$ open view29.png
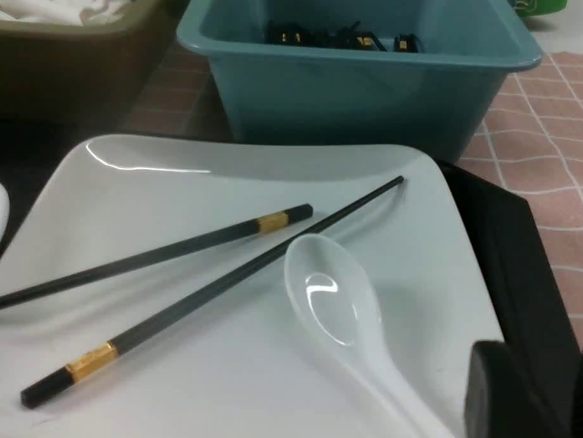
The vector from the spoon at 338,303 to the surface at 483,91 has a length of 16.9 cm.
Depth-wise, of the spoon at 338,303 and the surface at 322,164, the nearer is the spoon at 338,303.
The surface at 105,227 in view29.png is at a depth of 35.5 cm.
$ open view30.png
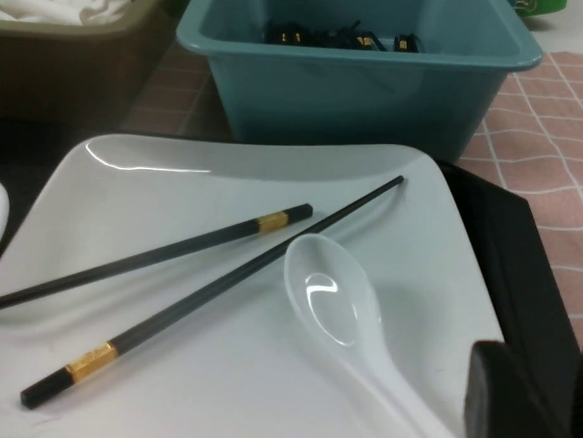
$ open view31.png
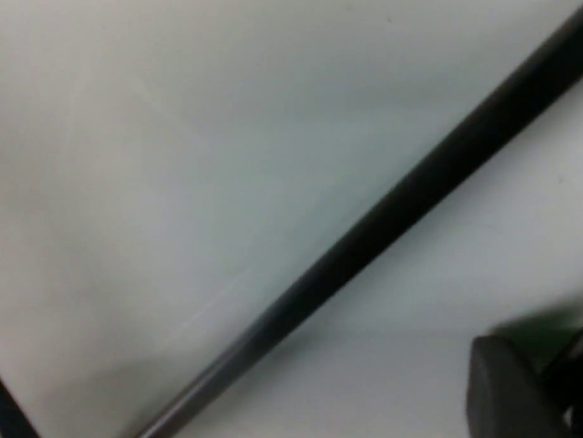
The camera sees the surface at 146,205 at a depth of 10.3 cm.
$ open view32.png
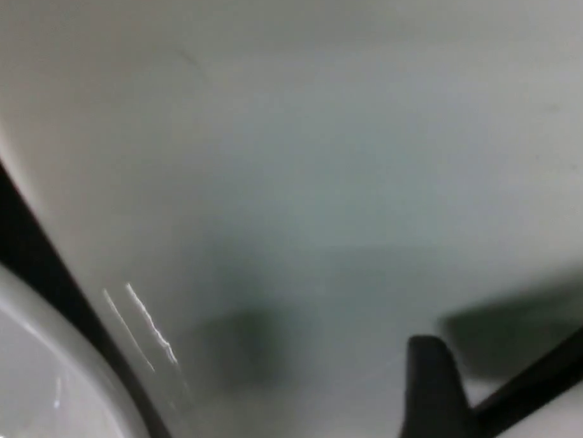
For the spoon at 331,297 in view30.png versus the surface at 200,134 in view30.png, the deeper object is the surface at 200,134 in view30.png.
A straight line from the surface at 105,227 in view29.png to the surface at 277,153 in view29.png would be 11.8 cm long.
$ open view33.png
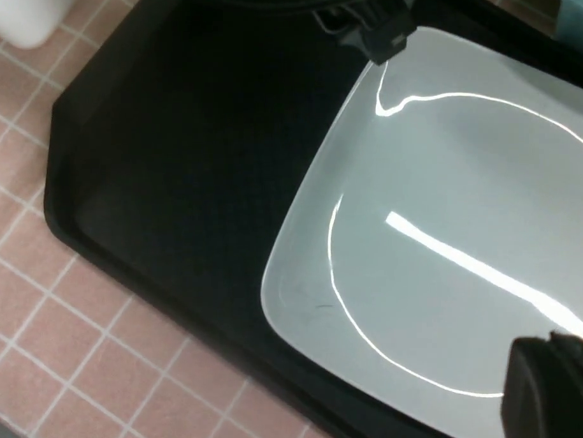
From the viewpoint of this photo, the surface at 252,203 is 40.8 cm away.
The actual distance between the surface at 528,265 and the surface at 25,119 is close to 37.0 cm.
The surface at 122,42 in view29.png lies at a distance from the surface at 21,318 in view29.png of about 18.4 cm.
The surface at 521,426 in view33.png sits 9.1 cm from the camera.
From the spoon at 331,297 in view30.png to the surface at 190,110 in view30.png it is 22.4 cm.
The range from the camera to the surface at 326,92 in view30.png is 37.9 cm.
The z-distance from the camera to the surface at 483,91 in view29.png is 36.5 cm.
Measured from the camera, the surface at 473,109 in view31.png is 8.7 cm away.
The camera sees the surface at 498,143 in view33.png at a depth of 39.3 cm.
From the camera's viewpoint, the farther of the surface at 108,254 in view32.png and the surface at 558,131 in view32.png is the surface at 108,254 in view32.png.
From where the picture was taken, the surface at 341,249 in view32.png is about 9.9 cm away.
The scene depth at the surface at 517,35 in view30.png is 37.8 cm.
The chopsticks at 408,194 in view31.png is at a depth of 9.6 cm.
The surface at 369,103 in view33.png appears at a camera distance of 40.5 cm.
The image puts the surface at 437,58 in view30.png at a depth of 34.6 cm.
